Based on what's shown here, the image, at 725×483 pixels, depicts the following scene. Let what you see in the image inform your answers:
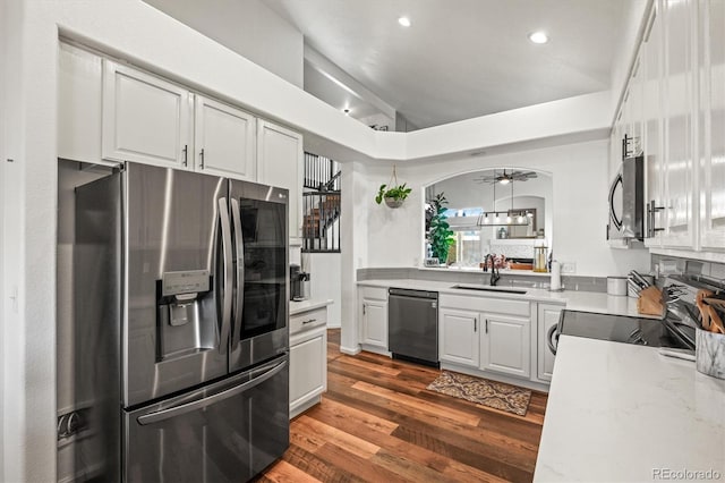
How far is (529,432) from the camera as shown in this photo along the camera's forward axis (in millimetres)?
2547

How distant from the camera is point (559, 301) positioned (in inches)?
122

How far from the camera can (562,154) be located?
3.63 metres

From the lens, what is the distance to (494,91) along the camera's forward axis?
4.31 metres

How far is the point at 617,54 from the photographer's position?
2605mm

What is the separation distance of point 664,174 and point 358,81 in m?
4.14

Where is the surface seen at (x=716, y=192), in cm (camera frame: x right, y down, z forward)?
(83, -12, 81)

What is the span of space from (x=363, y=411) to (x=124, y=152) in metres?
2.51

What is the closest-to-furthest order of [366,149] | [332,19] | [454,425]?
[454,425] → [332,19] → [366,149]

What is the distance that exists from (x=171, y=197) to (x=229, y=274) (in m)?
0.46

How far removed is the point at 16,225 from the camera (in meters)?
1.53

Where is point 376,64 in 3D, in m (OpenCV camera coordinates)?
(0.17, -2.09, 4.07)

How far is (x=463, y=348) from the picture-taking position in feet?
11.9

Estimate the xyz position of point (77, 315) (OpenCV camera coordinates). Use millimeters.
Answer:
(-1420, 370, 1723)

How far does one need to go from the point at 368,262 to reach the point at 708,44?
12.7ft

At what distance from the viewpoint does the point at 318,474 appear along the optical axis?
2092 mm

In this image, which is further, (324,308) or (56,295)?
(324,308)

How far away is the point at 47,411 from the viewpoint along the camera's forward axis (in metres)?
1.51

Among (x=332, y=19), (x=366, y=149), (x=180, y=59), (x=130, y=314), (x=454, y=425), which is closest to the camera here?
(x=130, y=314)

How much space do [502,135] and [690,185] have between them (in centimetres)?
285

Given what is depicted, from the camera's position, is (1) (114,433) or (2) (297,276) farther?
(2) (297,276)

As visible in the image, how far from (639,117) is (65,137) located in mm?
2908
